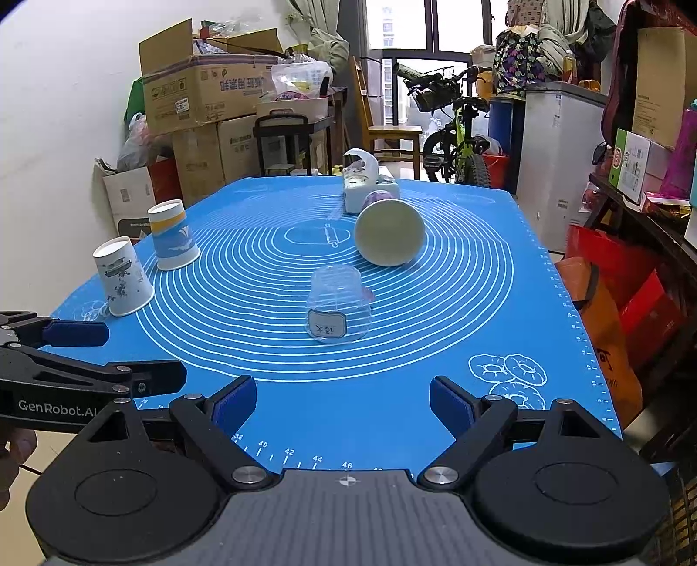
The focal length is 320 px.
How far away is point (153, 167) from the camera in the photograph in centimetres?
95.2

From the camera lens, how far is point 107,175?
1009mm

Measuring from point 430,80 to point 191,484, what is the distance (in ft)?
5.146

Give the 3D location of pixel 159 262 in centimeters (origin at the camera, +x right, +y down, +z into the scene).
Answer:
(-26.3, -6.3, 40.2)

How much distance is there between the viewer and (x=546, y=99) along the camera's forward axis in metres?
1.091

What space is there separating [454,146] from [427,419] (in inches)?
62.16

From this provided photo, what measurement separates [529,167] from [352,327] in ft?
5.742

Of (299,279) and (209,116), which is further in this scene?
(209,116)

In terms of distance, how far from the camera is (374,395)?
23.3 cm

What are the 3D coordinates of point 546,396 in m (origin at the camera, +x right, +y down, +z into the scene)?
(0.157, 0.070, 0.216)

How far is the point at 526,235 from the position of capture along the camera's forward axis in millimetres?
451

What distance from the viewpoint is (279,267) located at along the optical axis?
1.291 ft

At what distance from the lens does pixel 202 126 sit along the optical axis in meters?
0.854

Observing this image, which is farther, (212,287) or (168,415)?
(212,287)

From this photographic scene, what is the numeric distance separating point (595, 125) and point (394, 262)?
1329 mm

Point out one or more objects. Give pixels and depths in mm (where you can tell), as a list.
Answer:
- blue-and-yellow paper cup (172, 235): 385 mm
- white paper cup (122, 277): 306 mm
- clear plastic cup (338, 305)

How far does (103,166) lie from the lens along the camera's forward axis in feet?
3.200

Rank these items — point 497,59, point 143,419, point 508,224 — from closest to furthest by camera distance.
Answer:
point 143,419 → point 508,224 → point 497,59
